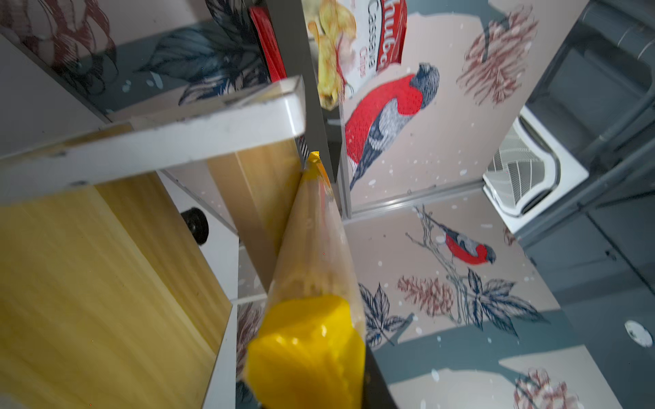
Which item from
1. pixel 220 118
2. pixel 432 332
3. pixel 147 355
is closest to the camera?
pixel 220 118

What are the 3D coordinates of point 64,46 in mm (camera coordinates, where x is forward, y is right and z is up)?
(344, -392, 215)

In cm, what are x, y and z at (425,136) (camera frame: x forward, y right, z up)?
(66.4, 28.6, 17.0)

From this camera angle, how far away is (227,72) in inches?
16.87

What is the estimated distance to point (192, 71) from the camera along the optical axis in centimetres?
41.4

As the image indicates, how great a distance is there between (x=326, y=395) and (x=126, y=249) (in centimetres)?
25.6

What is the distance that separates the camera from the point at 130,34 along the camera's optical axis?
354 millimetres

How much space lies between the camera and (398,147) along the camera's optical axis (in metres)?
0.68

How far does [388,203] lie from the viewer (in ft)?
2.91

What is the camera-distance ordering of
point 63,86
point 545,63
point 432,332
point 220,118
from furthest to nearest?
point 432,332 → point 545,63 → point 63,86 → point 220,118

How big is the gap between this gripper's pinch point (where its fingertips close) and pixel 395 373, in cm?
71.0

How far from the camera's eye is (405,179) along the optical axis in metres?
0.81

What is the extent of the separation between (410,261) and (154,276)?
0.73m

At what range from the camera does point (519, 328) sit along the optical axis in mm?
644

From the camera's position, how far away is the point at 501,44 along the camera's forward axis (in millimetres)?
490

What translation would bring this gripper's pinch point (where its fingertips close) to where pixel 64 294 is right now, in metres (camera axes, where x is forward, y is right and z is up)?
(0.071, -0.187, -0.014)

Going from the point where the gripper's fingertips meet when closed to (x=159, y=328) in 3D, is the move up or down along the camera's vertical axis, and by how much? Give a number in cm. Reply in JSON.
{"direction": "down", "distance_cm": 7.4}

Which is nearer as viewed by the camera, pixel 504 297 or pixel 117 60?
pixel 117 60

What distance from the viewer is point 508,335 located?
641 mm

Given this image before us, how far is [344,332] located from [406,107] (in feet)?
1.99

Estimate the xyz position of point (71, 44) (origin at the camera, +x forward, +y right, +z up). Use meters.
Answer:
(0.344, -0.383, 0.218)

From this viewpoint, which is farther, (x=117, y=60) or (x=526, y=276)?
(x=526, y=276)

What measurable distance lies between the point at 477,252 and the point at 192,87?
898mm

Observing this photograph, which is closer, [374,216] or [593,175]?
[374,216]

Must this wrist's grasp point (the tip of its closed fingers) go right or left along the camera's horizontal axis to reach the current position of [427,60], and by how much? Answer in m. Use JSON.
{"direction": "right", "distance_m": 0.215}

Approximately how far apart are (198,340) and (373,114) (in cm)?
53.7

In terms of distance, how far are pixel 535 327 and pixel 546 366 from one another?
87mm
